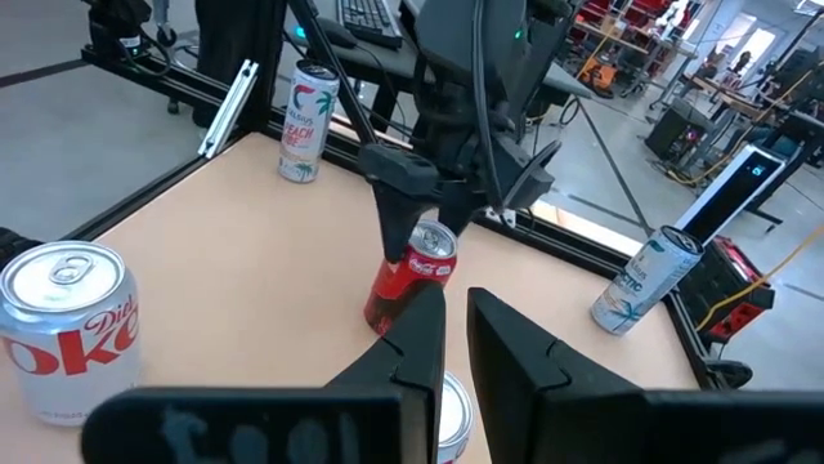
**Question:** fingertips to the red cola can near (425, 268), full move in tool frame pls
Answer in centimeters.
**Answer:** 0.5 centimeters left / 10.1 centimeters down / 23.8 centimeters forward.

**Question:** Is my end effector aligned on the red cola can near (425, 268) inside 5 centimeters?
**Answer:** No.

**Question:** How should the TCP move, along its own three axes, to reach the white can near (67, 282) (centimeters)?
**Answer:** 20.8 centimeters left / 5.1 centimeters down / 11.2 centimeters forward.

